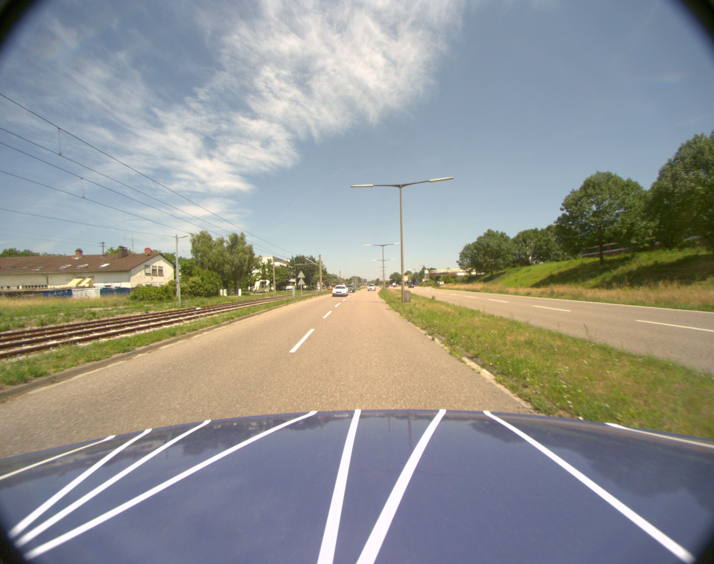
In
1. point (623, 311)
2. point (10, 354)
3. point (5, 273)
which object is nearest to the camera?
point (10, 354)

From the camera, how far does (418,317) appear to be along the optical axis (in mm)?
10467

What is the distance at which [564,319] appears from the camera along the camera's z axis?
33.8 feet

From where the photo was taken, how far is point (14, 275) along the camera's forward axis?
32.9 meters

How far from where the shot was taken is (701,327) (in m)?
7.67

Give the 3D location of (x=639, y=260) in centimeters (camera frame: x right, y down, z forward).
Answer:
(2780, -235, 2478)

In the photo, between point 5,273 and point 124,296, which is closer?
point 124,296

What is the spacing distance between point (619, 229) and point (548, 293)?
36.8ft

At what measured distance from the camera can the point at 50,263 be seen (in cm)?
3545

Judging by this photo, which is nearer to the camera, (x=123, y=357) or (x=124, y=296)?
(x=123, y=357)

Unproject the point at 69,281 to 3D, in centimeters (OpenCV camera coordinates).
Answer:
(-3810, -47, 3304)

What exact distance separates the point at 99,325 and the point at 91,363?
33.4ft

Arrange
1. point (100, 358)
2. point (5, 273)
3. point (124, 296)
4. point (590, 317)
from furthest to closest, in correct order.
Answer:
point (5, 273), point (124, 296), point (590, 317), point (100, 358)

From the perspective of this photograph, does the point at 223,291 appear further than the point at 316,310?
Yes

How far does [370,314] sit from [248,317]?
20.5 ft

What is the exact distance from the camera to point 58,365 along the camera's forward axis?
511 centimetres

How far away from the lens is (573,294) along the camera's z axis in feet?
61.7

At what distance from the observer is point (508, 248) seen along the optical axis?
51.5 meters

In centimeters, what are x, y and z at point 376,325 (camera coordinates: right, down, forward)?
(72, 164, 1017)

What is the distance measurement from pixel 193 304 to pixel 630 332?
85.6ft

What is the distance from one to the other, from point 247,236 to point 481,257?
49.2 m

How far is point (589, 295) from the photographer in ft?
57.3

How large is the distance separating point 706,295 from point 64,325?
97.4 feet
